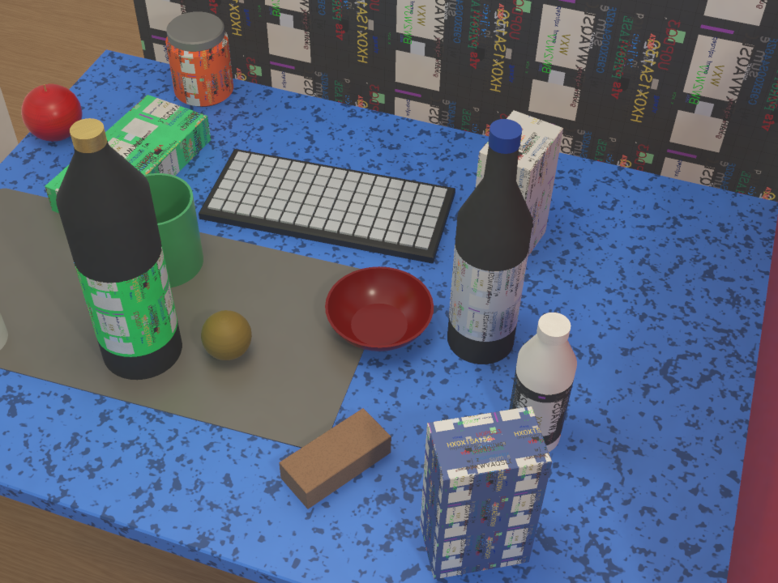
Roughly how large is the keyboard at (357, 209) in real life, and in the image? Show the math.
Real span ≈ 29.9 cm
Edge pixels: (216, 182), (444, 226)
Span in pixels = sqrt((444 - 216)^2 + (226 - 182)^2) = 232 px
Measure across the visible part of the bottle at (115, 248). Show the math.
Real span ≈ 8.5 cm
Edge pixels: (72, 257), (160, 239)
Span in pixels = sqrt((160 - 72)^2 + (257 - 239)^2) = 90 px
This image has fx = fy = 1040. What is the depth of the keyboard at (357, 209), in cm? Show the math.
Depth = focal length * real span / span in pixels = 1040 * 29.9 / 232 = 134.0 cm
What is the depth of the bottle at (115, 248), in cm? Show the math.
Depth = focal length * real span / span in pixels = 1040 * 8.5 / 90 = 98.2 cm
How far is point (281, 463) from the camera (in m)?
1.030
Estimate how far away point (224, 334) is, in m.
1.115
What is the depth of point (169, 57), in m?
1.421
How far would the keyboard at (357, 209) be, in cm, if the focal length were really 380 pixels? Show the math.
Depth = focal length * real span / span in pixels = 380 * 29.9 / 232 = 49.0 cm
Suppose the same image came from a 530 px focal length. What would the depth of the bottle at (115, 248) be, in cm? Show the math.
Depth = focal length * real span / span in pixels = 530 * 8.5 / 90 = 50.1 cm
